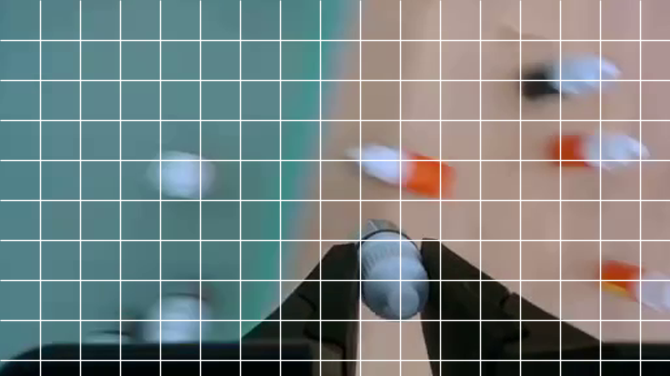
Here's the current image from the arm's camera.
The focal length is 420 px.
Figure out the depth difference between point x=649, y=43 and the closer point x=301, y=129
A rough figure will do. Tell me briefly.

The additional distance from the camera to point x=649, y=43, beyond point x=301, y=129, is 36 millimetres.

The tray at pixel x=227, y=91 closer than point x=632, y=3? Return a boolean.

True

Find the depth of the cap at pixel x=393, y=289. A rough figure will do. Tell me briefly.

The cap at pixel x=393, y=289 lies at roughly 87 millimetres from the camera.

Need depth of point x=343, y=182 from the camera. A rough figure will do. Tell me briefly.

Point x=343, y=182 sits 208 millimetres from the camera.

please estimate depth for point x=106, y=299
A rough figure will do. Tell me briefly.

Measured from the camera, point x=106, y=299 is 189 millimetres away.

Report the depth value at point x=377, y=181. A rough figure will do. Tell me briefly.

In this image, the depth of point x=377, y=181 is roughly 211 millimetres.

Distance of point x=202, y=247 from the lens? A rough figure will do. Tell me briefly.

From where the picture was taken, point x=202, y=247 is about 197 millimetres away.

